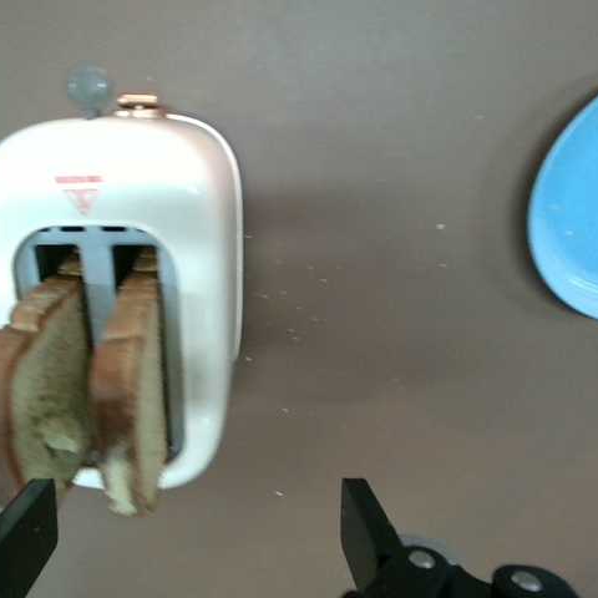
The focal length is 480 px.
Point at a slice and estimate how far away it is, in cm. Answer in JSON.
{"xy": [128, 401], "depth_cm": 21.3}
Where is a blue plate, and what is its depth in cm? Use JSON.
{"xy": [577, 208], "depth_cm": 37.2}
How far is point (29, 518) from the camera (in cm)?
13.0
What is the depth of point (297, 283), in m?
0.413
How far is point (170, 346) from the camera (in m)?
0.264
